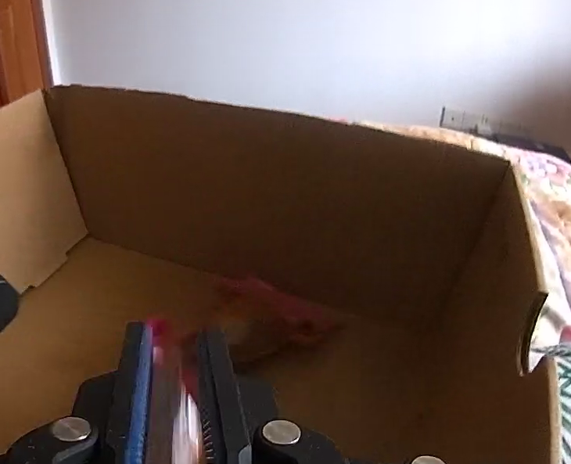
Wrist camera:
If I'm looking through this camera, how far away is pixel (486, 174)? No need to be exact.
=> Approx. 24 centimeters.
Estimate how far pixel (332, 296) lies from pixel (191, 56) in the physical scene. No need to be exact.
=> Approx. 183 centimeters.
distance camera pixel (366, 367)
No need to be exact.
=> Approx. 27 centimeters.
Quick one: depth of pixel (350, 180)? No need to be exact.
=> Approx. 26 centimeters.
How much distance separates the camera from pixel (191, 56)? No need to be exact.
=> Approx. 191 centimeters.
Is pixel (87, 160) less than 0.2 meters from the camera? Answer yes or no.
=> No.
